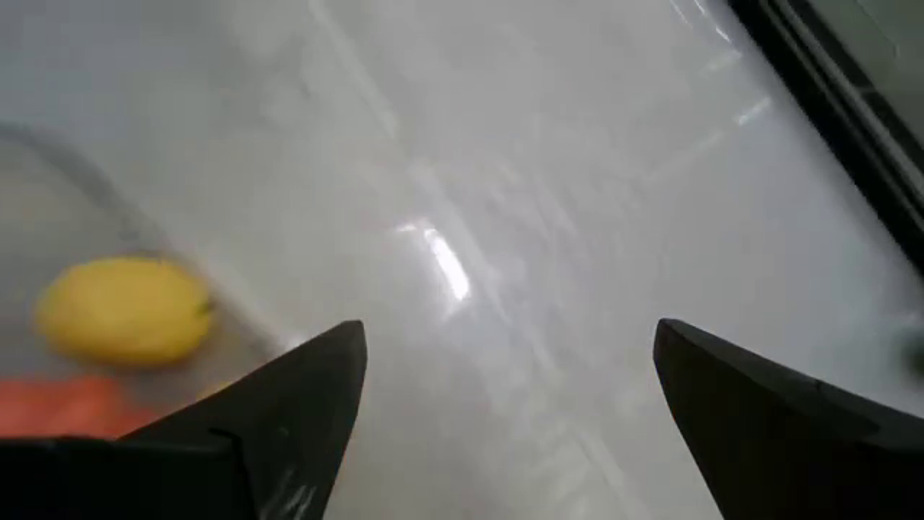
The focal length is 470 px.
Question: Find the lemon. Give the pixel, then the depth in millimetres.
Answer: column 124, row 306, 200 mm

